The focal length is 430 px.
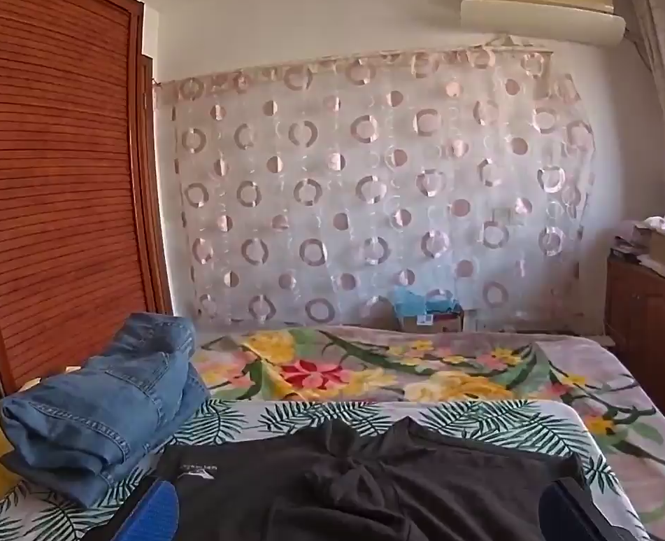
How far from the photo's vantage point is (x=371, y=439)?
32.2 centimetres

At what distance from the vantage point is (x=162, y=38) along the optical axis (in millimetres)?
2317

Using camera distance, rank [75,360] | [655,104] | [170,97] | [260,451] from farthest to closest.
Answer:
[170,97]
[655,104]
[75,360]
[260,451]

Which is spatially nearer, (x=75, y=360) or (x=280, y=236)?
(x=75, y=360)

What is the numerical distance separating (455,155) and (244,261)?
120.1 centimetres

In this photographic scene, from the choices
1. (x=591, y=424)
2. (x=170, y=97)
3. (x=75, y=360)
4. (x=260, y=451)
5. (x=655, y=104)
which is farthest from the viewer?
(x=170, y=97)

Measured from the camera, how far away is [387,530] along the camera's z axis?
207mm

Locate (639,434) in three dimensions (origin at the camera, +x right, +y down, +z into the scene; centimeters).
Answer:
(62.6, 29.9, 68.9)

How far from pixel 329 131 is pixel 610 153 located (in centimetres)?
142.5

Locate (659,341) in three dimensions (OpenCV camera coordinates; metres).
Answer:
(1.333, 0.214, 1.426)

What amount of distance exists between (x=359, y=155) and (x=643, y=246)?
142.5 cm

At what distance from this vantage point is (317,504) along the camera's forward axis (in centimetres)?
24.7

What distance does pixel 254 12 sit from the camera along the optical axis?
2180 mm

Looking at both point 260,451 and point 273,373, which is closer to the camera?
point 260,451

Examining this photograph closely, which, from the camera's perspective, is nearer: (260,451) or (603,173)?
(260,451)

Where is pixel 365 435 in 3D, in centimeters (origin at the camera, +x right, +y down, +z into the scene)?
(2.6, 13.0, 33.2)

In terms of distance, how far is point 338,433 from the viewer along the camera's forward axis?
33.7 centimetres

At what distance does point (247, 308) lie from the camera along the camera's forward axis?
2338 millimetres

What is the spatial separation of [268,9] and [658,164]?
2.215 m

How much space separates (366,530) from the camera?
8.32 inches

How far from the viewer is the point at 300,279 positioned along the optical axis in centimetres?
226.2

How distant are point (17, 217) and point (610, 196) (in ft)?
7.788

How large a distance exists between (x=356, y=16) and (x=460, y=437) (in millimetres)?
2312
